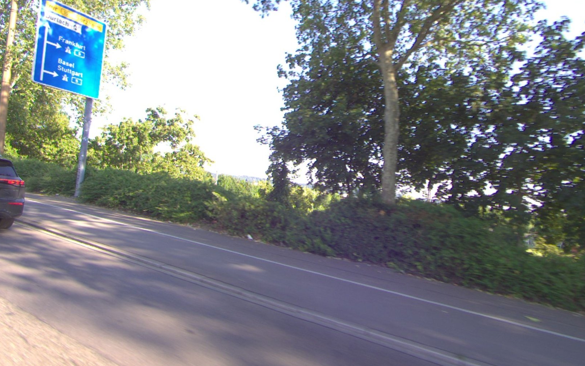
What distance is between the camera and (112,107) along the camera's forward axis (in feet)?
88.2

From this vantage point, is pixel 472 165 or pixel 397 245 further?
pixel 472 165

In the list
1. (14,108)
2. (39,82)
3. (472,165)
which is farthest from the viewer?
(14,108)

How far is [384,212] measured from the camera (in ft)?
31.6

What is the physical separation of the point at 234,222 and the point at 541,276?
804cm

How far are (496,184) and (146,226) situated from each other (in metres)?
10.7

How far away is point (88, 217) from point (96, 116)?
18.6m

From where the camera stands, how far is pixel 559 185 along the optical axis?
835 centimetres

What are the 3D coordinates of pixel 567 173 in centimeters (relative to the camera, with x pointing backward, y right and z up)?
(-875, 681, 22)

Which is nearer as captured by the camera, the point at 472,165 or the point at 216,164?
the point at 472,165

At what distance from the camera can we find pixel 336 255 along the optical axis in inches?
362

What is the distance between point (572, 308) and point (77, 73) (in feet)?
61.0

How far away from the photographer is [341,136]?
37.9 feet

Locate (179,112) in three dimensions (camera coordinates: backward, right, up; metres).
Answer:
(-27.26, -8.52, 5.12)

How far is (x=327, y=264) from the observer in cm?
831

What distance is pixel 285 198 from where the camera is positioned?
1804 centimetres

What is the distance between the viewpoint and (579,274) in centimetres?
696

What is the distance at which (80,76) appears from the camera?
52.2 feet

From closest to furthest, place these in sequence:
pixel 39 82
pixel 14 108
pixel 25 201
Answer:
pixel 25 201, pixel 39 82, pixel 14 108

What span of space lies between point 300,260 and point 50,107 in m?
33.1

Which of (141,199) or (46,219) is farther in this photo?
(141,199)

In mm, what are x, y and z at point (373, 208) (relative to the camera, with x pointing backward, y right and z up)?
(-9676, 2214, -684)

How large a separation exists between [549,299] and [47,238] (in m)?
10.5
